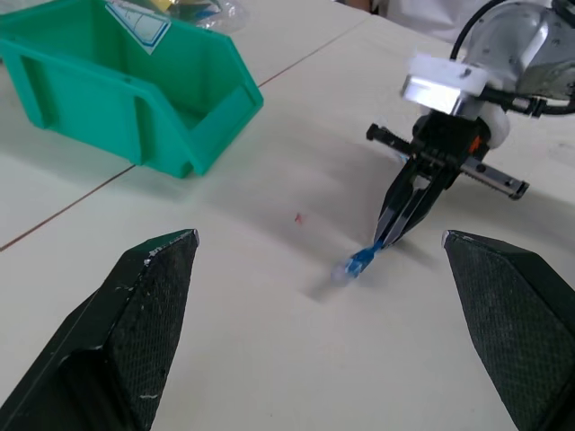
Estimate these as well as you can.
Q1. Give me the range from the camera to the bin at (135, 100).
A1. ~22.7 cm

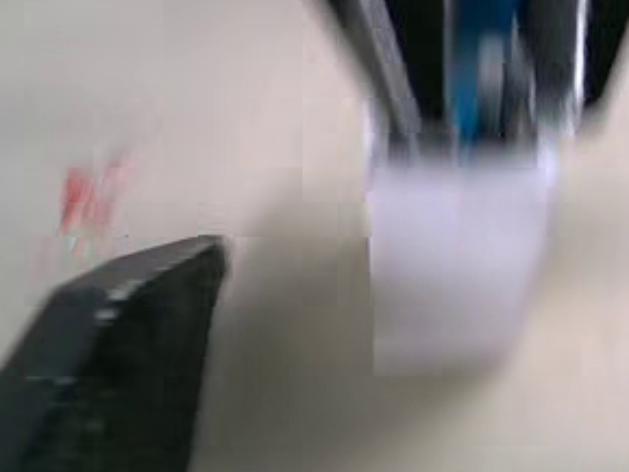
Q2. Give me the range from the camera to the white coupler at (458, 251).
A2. ~8.5 cm

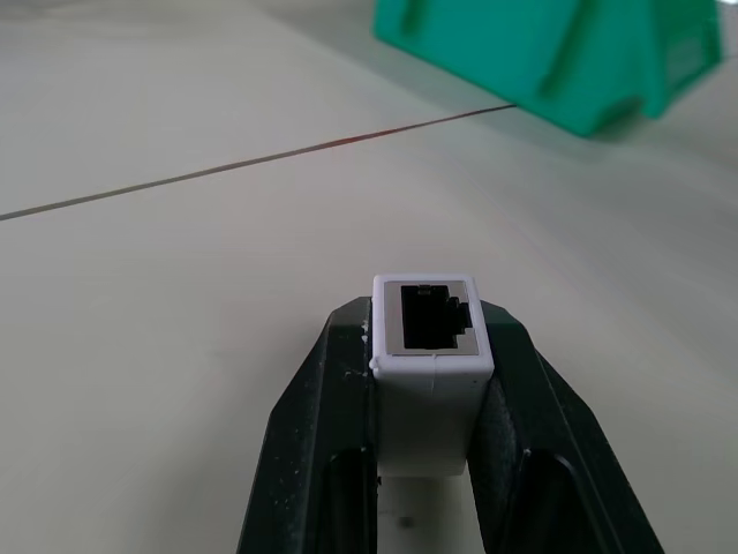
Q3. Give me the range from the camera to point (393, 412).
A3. ~7.2 cm

